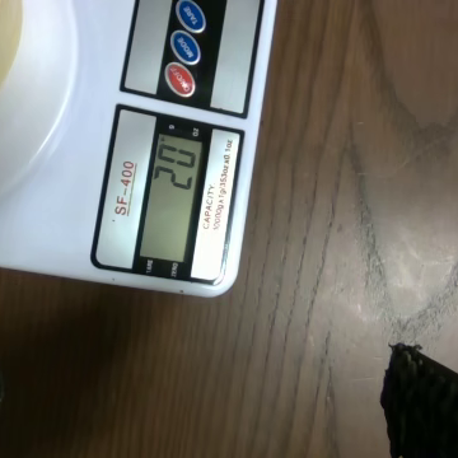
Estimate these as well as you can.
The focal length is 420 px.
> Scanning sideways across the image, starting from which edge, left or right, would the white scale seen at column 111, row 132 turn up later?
right
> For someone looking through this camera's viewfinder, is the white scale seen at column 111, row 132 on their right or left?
left
